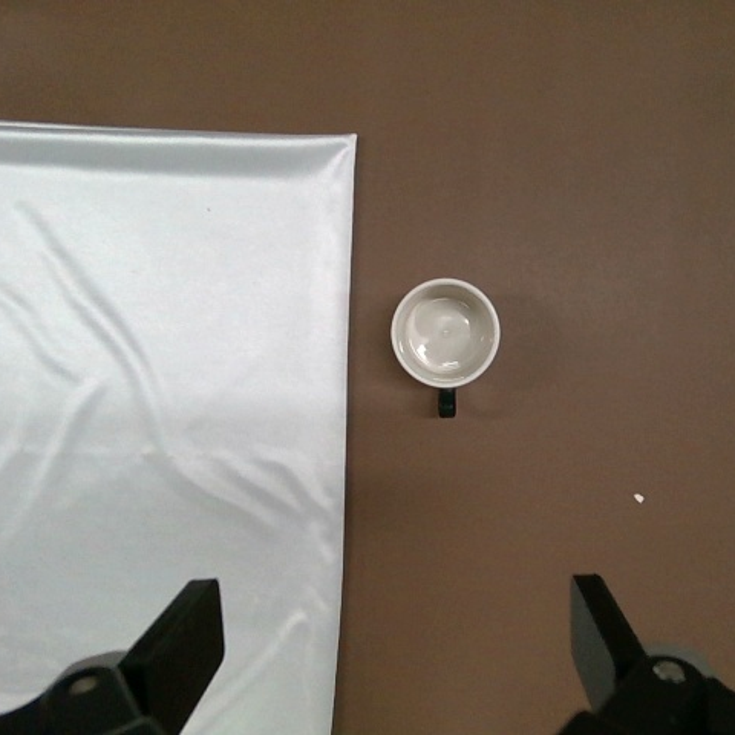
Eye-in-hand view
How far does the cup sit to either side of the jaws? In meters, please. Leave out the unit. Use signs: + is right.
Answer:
+0.023
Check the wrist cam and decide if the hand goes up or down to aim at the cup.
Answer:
up
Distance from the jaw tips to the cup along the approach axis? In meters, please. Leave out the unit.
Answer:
0.438
